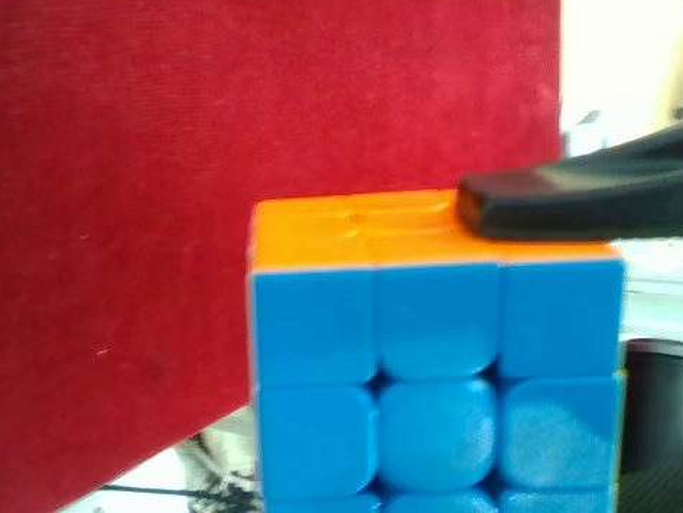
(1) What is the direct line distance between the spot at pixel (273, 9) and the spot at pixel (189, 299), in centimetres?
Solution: 17.5 cm.
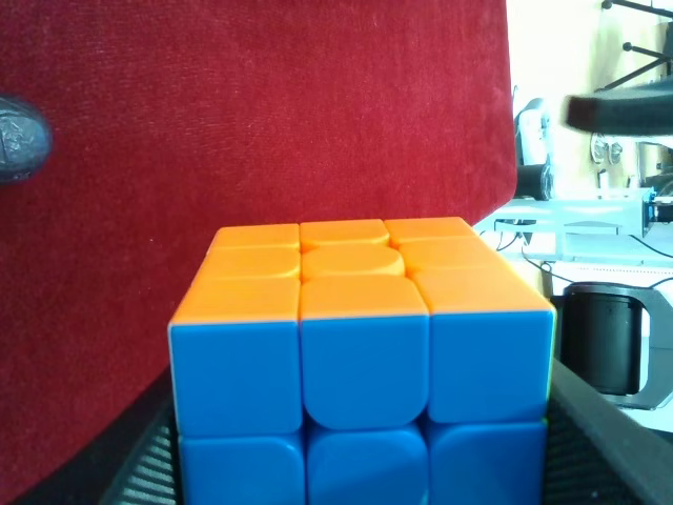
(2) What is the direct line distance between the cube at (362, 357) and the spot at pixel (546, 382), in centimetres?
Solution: 2.6 cm.
